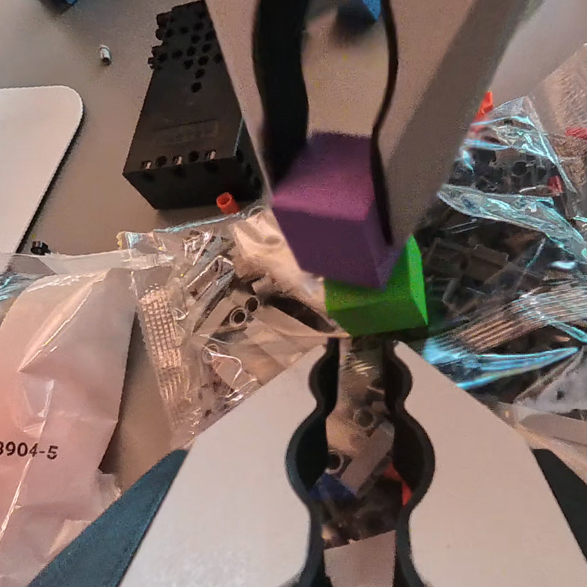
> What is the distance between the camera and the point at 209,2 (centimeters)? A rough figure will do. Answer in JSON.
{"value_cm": 13}
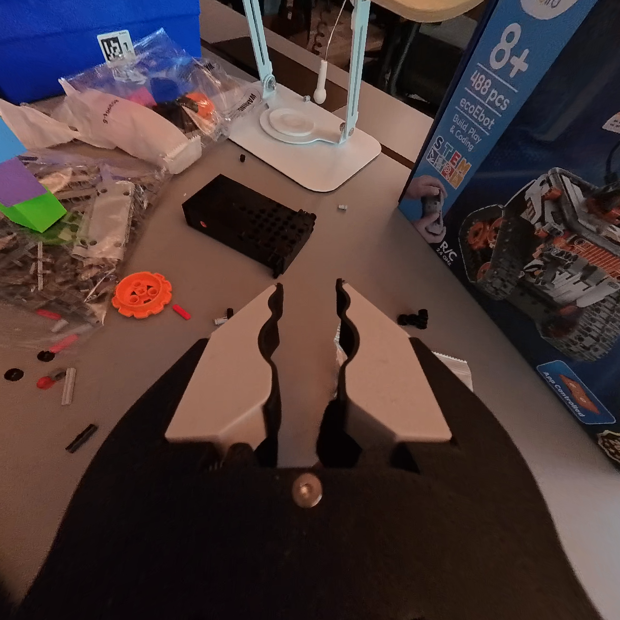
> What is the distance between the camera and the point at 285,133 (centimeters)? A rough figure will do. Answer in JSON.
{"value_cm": 34}
